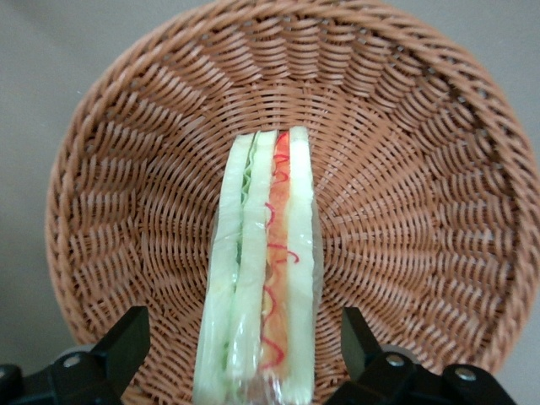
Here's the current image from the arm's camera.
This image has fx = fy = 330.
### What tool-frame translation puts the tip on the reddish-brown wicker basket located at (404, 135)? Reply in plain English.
The fingertips will meet the reddish-brown wicker basket located at (404, 135) after a gripper-frame move of 10.1 cm to the right, 9.0 cm up and 6.9 cm forward.

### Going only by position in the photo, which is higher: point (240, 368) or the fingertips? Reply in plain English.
In the photo, the fingertips appear higher than point (240, 368).

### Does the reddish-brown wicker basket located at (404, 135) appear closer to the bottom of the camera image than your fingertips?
No.

